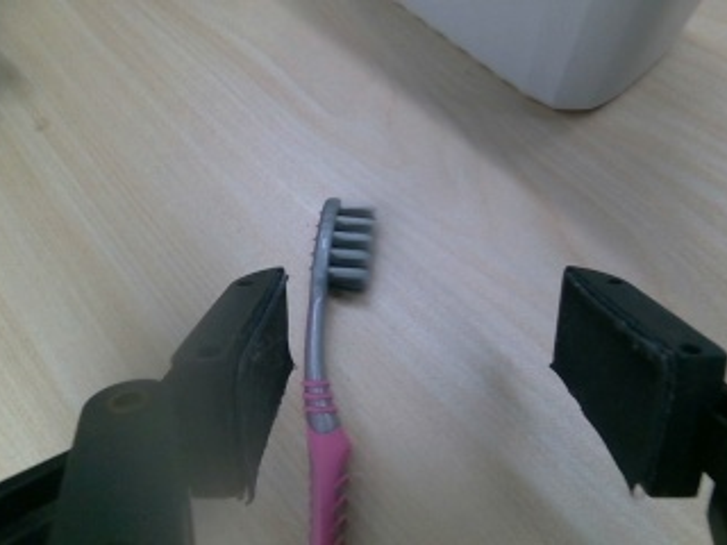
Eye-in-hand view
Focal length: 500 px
- For this image, determine the depth of pixel (12, 412).
A) 14.9 cm B) 29.4 cm C) 58.1 cm
- A)
- Do you think pixel (582, 130) or pixel (469, 446) is closer to the camera?
A) pixel (582, 130) B) pixel (469, 446)
- B)
- Compute the depth of pixel (364, 278) in camera coordinates.
A) 14.4 cm B) 26.3 cm
- A)
- how far away is pixel (171, 307) from the camera in this shot
A) 30.0 cm B) 109.5 cm C) 15.7 cm D) 57.3 cm
- C)
- Give me the range from the camera to pixel (487, 303).
A) 6.6 cm B) 14.8 cm C) 9.9 cm
- B)
- how far away is pixel (594, 262) from the camera in this shot
A) 8.9 cm B) 3.2 cm C) 14.9 cm D) 5.3 cm
- C)
- How far is it from pixel (487, 303) over to pixel (594, 262)?
A) 3.6 cm B) 5.1 cm C) 10.5 cm D) 7.3 cm
- A)
